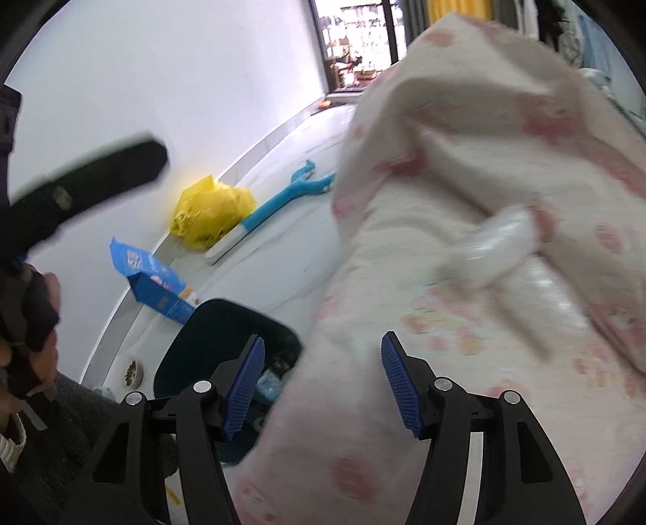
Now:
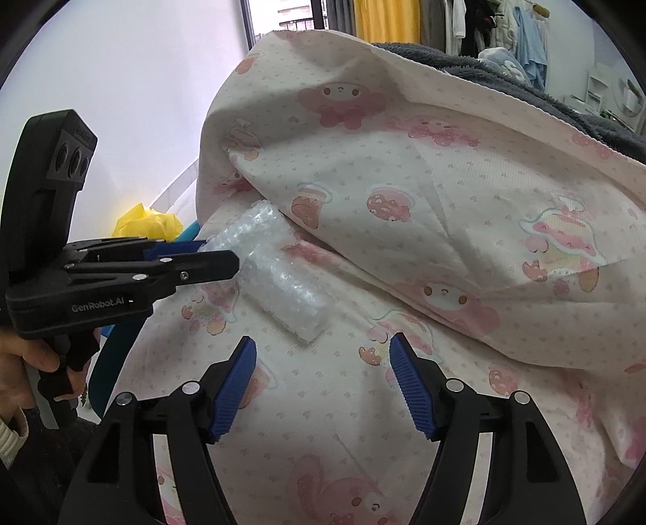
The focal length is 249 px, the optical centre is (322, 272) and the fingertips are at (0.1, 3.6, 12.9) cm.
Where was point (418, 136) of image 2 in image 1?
[612, 177]
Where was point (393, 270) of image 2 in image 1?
[600, 292]
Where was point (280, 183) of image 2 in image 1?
[511, 186]
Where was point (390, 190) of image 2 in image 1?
[608, 224]
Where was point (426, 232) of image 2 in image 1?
[630, 268]
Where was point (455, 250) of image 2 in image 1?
[641, 284]
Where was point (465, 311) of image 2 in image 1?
[629, 331]
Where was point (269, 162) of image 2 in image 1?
[480, 154]
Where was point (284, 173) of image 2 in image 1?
[508, 174]
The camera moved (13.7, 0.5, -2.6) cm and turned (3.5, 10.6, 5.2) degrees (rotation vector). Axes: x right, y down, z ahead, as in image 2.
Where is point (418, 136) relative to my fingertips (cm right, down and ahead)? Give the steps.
In image 1: (612, 177)
Lens distortion: too large to triangulate
Depth by eye ≈ 14.3 cm
Right of the camera ≈ 6.6 cm
Down from the camera ≈ -9.3 cm
Offset = (right, down, depth) - fingertips = (6.6, -9.3, 14.3) - (0.1, 3.6, 12.9) = (6.5, -12.9, 1.4) cm
If I closed now, would that point be between the fingertips? no
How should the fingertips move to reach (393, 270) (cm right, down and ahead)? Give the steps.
In image 1: (600, 292)
Lens distortion: too large to triangulate
Depth by eye ≈ 14.8 cm
Right of the camera = (x - centre x) * depth / focal length = (393 - 322) * 14.8 / 249 = 4.2 cm
Down from the camera = (y - centre y) * depth / focal length = (270 - 272) * 14.8 / 249 = -0.1 cm
Offset = (right, down, depth) - fingertips = (4.2, -0.1, 14.8) - (0.1, 3.6, 12.9) = (4.1, -3.7, 1.9) cm
If I closed now, would that point be between the fingertips? no
